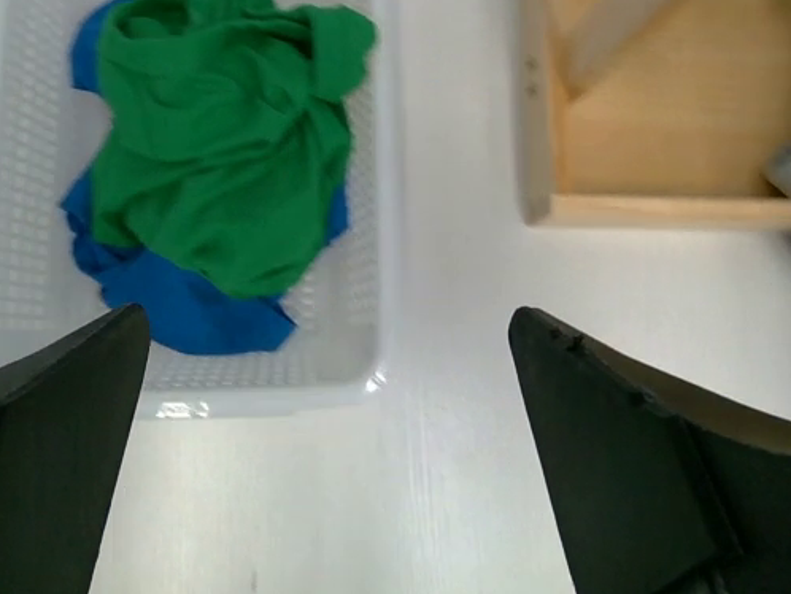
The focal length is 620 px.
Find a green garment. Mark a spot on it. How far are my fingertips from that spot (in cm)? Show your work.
Where the fingertips would meet: pixel (334, 318), depth: about 14.9 cm
Green garment: pixel (221, 164), depth: about 39.1 cm
Forward = object depth - fingertip depth = 39.1 - 14.9 = 24.2 cm
Right of the fingertips: about -7.4 cm
Down from the fingertips: about -6.6 cm
Distance = sqrt(forward^2 + right^2 + down^2) = sqrt(24.2^2 + (-7.4)^2 + (-6.6)^2) = 26.2 cm
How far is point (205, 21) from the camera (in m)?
0.426
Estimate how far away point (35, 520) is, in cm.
9.1
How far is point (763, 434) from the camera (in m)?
0.071
